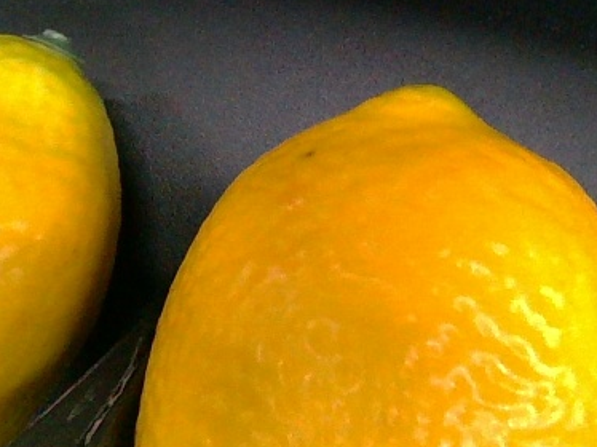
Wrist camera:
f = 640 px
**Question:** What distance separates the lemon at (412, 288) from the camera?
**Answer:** approximately 0.062m

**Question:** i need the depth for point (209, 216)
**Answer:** approximately 0.079m

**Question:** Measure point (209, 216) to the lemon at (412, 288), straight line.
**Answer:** approximately 0.029m

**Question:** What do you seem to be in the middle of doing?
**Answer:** Possibly reaching for or picking up fruit

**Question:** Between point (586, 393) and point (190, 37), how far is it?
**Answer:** approximately 0.096m

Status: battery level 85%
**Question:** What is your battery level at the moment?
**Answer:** My battery level is 85%.

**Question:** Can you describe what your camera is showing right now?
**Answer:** I see a close-up of two yellow-orange, lemon-like fruits against a dark grey surface, with one cut off by the left edge.

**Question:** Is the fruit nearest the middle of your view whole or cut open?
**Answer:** Whole and uncut

